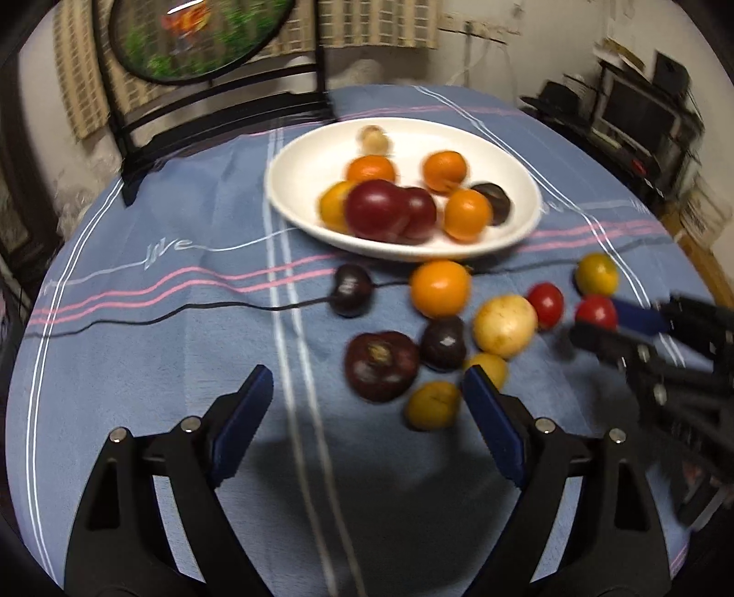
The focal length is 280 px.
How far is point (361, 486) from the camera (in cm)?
11.4
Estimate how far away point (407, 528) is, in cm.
9.9
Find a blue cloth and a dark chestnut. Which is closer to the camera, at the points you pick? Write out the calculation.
Blue cloth: at (340, 500), depth ≈ 10.9 cm
Dark chestnut: at (380, 363), depth ≈ 13.7 cm
Compare the depths: 10.9 < 13.7
Closer to the camera: blue cloth
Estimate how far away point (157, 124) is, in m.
0.718
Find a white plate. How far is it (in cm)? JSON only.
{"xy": [312, 162], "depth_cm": 27.4}
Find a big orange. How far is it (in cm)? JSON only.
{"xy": [368, 166], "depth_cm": 20.8}
